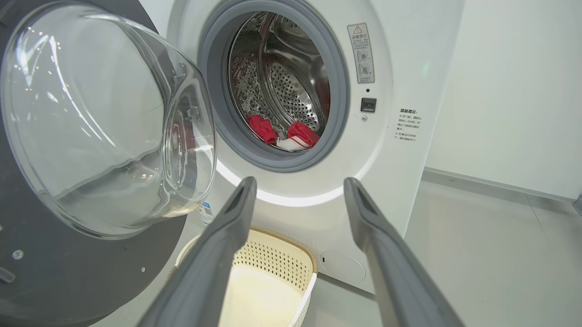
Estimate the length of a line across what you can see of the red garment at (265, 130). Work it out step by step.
Real span ≈ 9.3 cm
Endpoints: (250, 115), (276, 141)
Span in the image = √((276 − 250)² + (141 − 115)²) = 37 px
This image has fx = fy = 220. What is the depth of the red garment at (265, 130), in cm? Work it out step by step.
Depth = focal length × real span / span in the image = 220 × 9.3 / 37 = 55.3 cm
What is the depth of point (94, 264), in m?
0.211
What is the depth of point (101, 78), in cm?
20.5
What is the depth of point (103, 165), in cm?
20.4
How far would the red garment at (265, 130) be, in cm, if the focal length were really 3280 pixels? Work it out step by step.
Depth = focal length × real span / span in the image = 3280 × 9.3 / 37 = 824.4 cm
